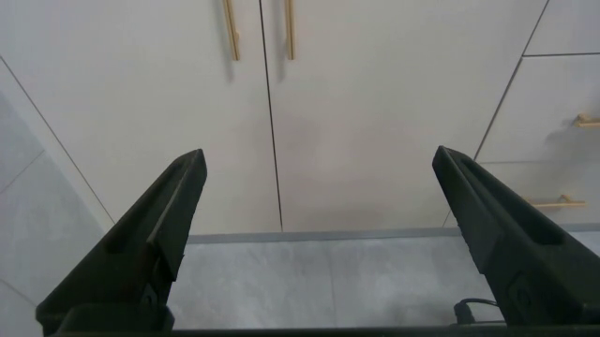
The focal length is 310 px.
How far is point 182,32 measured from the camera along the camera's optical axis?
439mm

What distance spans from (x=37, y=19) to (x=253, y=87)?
311mm

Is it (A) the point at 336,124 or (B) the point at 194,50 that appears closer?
(B) the point at 194,50

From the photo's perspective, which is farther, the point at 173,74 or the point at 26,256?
the point at 26,256

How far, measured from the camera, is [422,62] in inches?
18.66

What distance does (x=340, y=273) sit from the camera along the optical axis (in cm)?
79.6

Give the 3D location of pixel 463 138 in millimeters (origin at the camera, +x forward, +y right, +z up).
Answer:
(575, 320, 67)

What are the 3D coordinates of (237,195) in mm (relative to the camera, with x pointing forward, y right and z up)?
(673, -127, -49)

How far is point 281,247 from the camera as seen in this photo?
2.803ft

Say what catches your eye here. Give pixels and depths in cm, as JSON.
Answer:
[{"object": "cupboard doors", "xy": [356, 112], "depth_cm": 53.3}]

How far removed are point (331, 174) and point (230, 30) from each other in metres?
0.337

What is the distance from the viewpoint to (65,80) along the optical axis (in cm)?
48.9

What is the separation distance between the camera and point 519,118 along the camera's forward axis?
1.791ft

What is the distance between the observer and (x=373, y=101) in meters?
0.520

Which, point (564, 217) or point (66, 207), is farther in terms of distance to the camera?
point (564, 217)

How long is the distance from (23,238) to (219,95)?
0.435m

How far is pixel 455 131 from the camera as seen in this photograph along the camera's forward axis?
565 mm

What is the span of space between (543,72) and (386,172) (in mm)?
306
